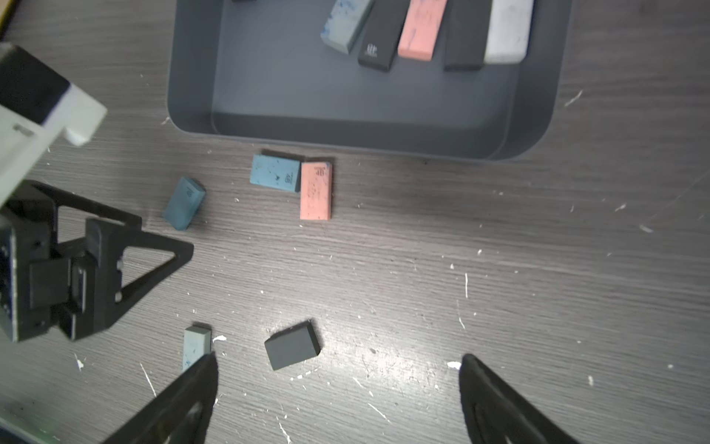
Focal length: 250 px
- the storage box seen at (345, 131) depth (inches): 8
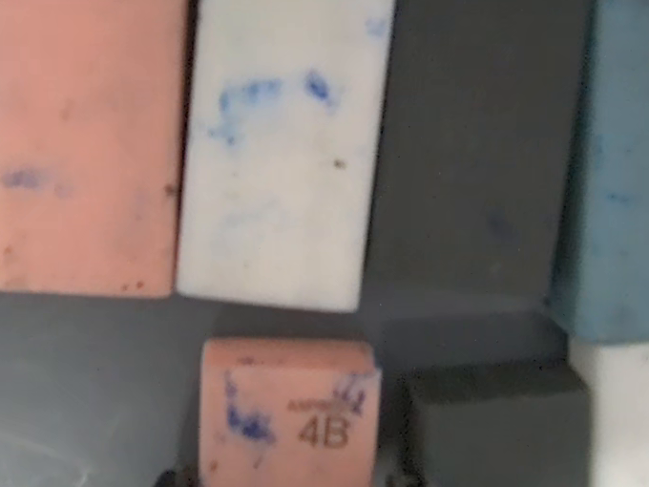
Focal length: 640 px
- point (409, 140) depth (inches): 3
